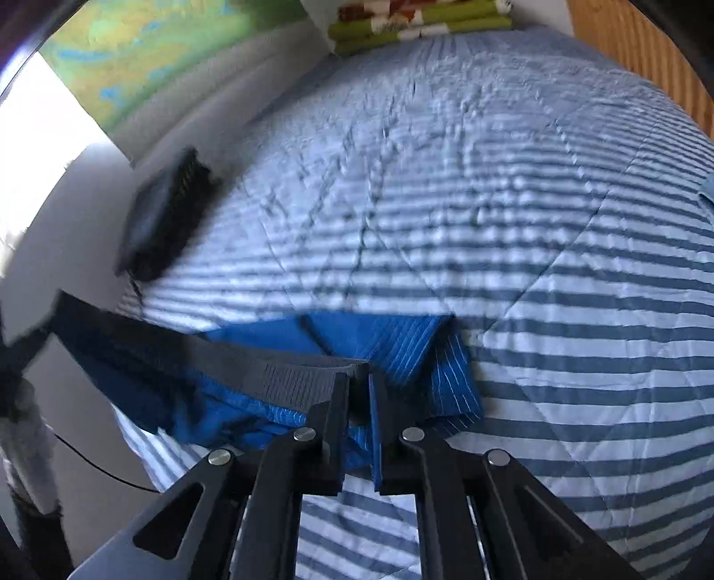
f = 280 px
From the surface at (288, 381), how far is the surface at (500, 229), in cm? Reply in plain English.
Best guess: 18.6 cm.

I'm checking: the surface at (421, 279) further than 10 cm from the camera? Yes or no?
Yes.

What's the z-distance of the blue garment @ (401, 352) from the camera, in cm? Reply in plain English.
About 16.6 cm.

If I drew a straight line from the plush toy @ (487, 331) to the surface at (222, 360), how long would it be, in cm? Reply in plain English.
I can't spot any plush toy.

